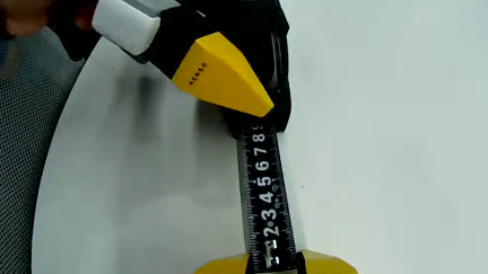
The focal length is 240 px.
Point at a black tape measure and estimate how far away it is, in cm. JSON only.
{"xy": [264, 202], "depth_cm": 12.3}
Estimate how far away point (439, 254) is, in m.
0.113
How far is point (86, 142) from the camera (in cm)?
16.9
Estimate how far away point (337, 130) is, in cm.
16.3
